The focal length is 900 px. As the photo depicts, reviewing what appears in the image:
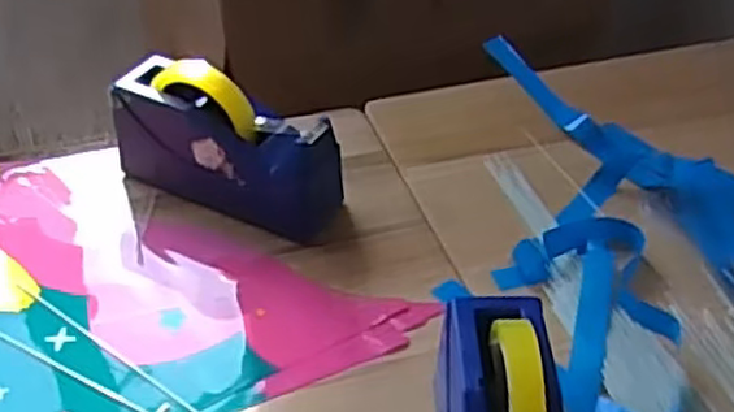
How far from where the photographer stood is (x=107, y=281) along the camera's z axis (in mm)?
744

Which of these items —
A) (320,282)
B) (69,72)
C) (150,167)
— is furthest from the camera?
(69,72)

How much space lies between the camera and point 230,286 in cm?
74.6

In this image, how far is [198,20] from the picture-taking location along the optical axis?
4.015ft

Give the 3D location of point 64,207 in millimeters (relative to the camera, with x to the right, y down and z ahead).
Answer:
(-271, 1, 813)

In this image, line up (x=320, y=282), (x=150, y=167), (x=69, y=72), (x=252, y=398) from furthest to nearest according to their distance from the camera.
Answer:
(x=69, y=72), (x=150, y=167), (x=320, y=282), (x=252, y=398)

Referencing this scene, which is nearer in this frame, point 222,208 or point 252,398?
point 252,398

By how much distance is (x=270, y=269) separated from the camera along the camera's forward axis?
76.1cm

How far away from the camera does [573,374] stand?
0.668m

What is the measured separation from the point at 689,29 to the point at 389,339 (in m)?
1.075

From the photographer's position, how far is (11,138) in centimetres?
167.9

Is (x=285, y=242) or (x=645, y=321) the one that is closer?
(x=645, y=321)

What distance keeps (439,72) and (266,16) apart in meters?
0.260

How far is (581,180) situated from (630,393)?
254 mm

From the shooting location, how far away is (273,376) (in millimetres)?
676

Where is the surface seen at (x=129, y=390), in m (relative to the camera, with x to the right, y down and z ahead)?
(-0.173, 0.134, 0.658)

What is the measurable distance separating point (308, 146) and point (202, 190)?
4.93 inches

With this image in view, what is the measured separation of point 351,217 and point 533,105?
0.249m

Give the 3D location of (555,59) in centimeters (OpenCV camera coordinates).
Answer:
(28.7, -22.4, 137.3)

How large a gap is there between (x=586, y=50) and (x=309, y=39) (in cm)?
51.9

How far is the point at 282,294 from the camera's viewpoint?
2.426 feet

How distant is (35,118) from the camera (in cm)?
167.5

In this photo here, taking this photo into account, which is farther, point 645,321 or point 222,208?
point 222,208
